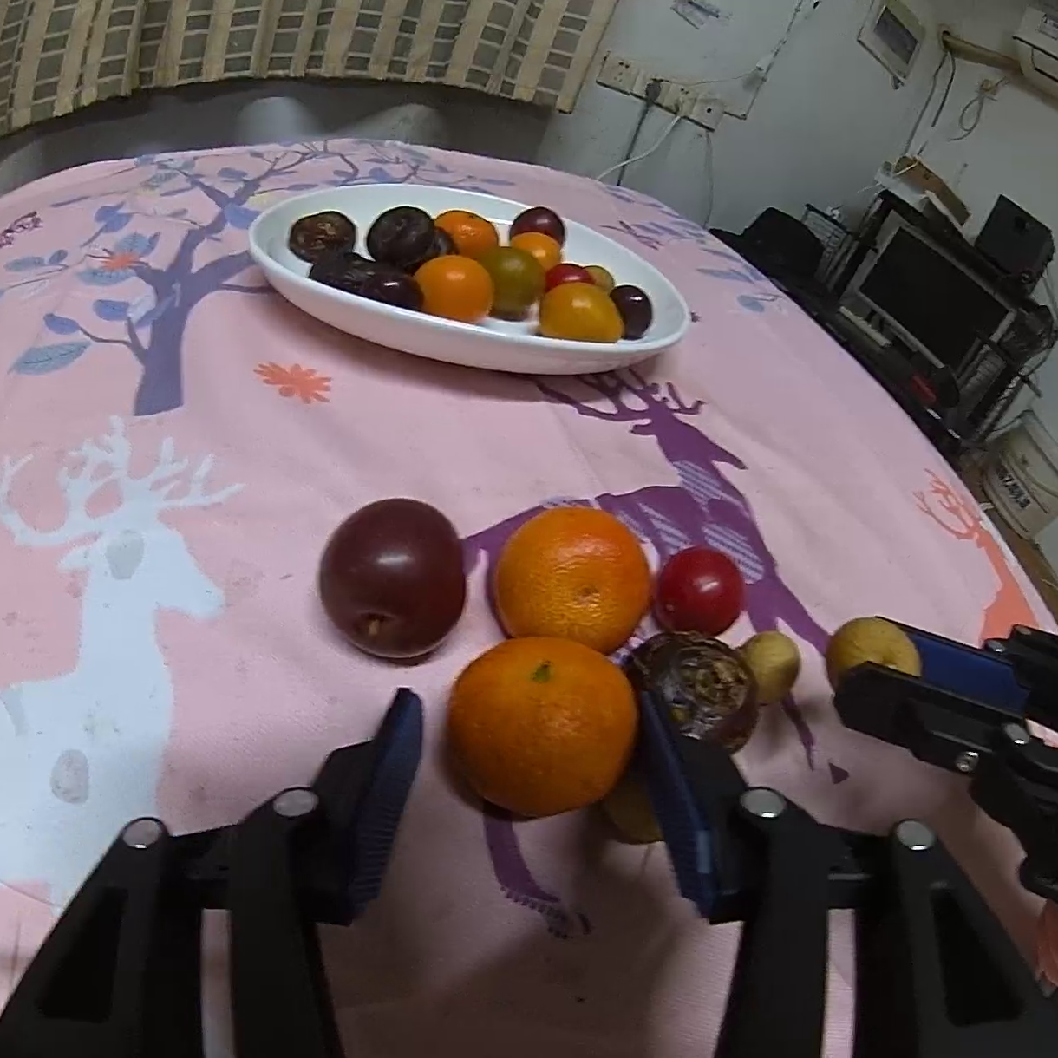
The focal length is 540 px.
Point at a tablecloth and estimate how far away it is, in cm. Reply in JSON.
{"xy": [101, 434], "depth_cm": 14.7}
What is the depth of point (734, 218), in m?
1.11
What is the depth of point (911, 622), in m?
0.22
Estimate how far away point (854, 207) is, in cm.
108.7
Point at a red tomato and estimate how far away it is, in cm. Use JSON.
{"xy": [700, 591], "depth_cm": 15.7}
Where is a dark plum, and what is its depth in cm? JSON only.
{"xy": [394, 588], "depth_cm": 11.9}
